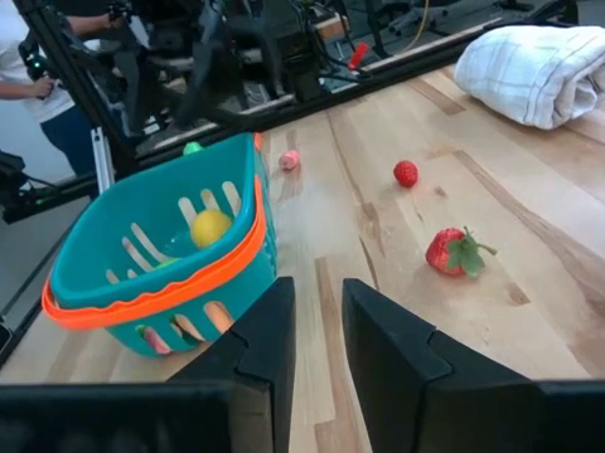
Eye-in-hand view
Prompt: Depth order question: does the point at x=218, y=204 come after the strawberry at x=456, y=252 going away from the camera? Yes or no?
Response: Yes.

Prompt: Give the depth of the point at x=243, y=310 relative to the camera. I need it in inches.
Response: About 11.7 inches.

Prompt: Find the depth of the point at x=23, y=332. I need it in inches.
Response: About 16.7 inches.

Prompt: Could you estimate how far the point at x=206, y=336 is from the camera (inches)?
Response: About 11.9 inches.

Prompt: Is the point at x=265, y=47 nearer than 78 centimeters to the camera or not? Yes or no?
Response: Yes.

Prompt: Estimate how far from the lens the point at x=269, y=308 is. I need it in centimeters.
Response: About 8.3 centimeters.

